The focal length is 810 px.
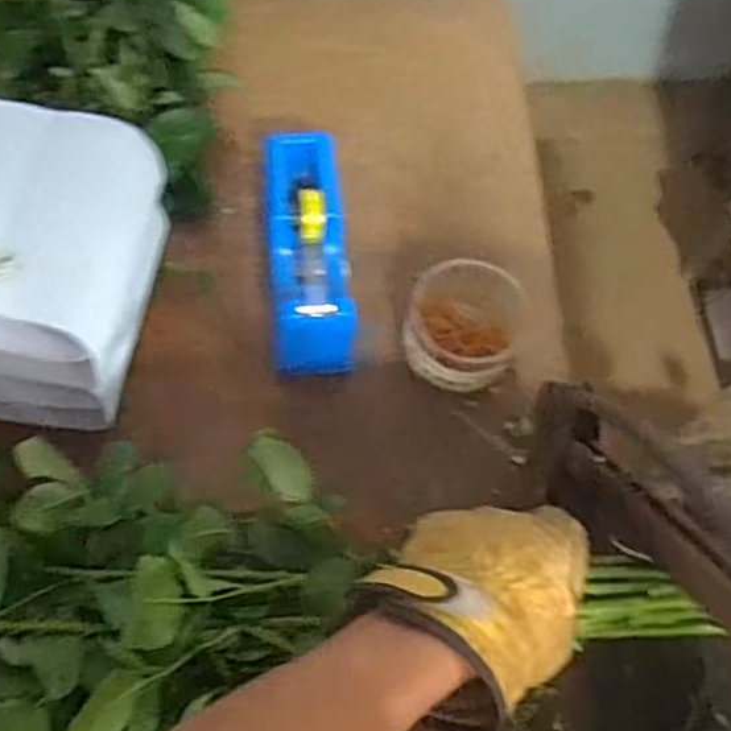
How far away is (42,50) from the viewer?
2.247 ft

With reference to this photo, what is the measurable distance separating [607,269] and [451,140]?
935 millimetres

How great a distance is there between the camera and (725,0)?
154.3 centimetres

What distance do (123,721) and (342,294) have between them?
379 mm

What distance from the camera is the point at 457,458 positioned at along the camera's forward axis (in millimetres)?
725

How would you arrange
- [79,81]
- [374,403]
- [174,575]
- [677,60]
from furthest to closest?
1. [677,60]
2. [374,403]
3. [79,81]
4. [174,575]

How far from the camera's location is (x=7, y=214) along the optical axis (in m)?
0.578

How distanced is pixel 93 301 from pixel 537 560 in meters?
0.361

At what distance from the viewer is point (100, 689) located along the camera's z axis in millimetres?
404

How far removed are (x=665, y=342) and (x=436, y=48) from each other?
100.4cm

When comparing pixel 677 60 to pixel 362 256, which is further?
pixel 677 60

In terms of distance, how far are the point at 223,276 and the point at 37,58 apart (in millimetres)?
240

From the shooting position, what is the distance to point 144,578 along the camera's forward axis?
41.8cm

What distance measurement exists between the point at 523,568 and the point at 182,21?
2.010 feet

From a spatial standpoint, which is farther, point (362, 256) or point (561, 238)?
point (561, 238)

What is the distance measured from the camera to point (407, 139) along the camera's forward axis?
2.824ft

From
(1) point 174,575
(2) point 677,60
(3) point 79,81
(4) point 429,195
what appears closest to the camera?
(1) point 174,575

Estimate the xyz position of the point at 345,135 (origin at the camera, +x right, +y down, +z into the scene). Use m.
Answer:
(-0.023, -0.235, 0.858)

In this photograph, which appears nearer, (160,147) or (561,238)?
(160,147)

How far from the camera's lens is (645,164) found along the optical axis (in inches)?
67.04

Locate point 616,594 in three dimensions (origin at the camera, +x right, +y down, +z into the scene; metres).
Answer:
(0.141, 0.130, 0.467)

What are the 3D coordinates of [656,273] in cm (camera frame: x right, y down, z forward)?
(57.4, -17.8, 171.1)

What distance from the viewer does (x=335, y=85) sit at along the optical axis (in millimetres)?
876
